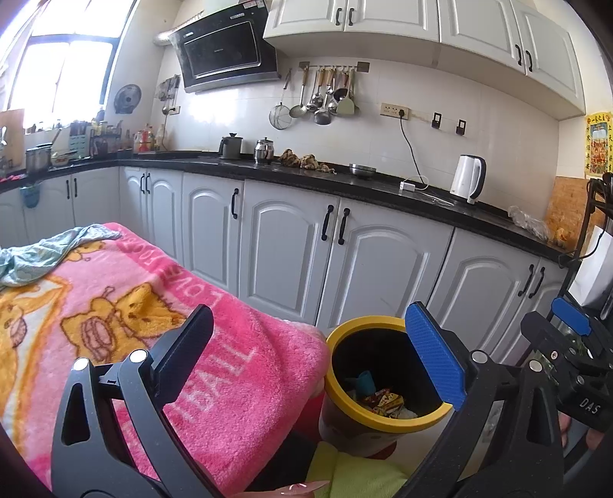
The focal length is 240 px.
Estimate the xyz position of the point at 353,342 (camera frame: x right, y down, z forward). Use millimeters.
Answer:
(100, 210, 463)

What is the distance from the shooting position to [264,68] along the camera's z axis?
115.7 cm

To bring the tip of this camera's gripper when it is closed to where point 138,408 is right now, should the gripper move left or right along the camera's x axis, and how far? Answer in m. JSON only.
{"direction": "left", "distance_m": 0.047}

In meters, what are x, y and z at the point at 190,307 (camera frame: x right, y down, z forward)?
(-0.193, 0.106, 0.348)

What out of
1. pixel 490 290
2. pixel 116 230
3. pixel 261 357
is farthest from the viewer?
pixel 490 290

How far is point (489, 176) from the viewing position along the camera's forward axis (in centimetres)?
95.9

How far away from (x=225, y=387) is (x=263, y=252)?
2.456 feet

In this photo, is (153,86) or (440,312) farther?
(153,86)

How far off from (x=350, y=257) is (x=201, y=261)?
2.521 feet

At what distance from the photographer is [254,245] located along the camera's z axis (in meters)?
0.97

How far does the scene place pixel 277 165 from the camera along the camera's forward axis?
114.6 cm

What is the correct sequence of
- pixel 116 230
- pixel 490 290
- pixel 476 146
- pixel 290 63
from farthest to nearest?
1. pixel 290 63
2. pixel 476 146
3. pixel 490 290
4. pixel 116 230

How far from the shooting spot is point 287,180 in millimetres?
816

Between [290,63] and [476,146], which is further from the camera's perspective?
[290,63]

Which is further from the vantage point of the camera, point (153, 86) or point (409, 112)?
point (153, 86)

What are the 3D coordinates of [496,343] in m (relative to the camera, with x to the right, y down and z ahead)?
(0.775, 0.406, 0.661)

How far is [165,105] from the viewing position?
165.2 centimetres

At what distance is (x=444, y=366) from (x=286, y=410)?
0.22m

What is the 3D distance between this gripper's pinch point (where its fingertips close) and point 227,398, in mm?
184

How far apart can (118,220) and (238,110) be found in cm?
122.3

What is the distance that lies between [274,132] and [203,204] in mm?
684

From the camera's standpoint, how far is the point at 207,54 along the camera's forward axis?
3.816 feet

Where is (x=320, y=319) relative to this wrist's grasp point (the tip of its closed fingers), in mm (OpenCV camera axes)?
(60, 281, 817)

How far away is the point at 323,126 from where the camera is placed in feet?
4.09

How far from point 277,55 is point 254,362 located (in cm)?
154.7

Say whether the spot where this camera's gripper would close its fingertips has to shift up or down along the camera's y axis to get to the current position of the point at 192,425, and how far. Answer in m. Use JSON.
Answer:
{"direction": "down", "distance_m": 0.152}

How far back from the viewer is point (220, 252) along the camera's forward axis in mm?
1058
